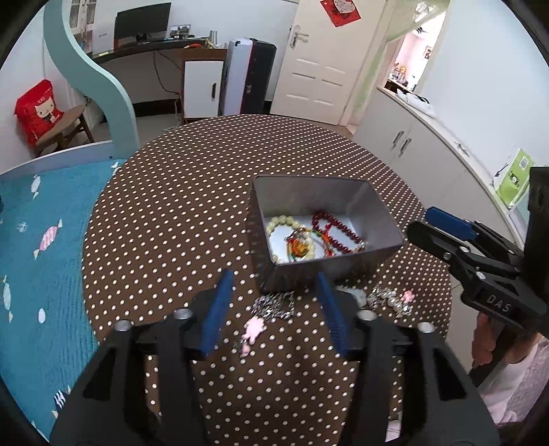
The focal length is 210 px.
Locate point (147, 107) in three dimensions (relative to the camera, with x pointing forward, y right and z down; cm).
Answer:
(164.2, -131.4, -117.0)

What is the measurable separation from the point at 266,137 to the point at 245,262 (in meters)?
0.259

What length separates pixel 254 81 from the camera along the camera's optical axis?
54.79 inches

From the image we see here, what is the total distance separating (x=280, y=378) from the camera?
0.488ft

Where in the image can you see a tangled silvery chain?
[272,304]

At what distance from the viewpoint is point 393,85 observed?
343.4 centimetres

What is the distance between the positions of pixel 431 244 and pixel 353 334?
103 millimetres

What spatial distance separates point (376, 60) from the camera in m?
1.579

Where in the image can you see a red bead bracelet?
(334, 230)

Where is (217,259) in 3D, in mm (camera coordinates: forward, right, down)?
(210, -59, 39)

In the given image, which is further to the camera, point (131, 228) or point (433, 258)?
point (433, 258)

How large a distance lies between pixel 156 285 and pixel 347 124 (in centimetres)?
266.2

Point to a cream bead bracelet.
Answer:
[286, 221]

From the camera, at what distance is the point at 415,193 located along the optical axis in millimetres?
905

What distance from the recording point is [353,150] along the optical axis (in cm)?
42.8

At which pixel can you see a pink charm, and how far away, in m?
(253, 330), 0.167 m

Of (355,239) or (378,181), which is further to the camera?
(378,181)

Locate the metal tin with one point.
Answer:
[370, 247]

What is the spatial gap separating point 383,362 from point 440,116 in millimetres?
1677

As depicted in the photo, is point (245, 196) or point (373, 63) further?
point (373, 63)

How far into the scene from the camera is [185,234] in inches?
8.61

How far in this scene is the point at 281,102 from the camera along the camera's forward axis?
6.370 ft
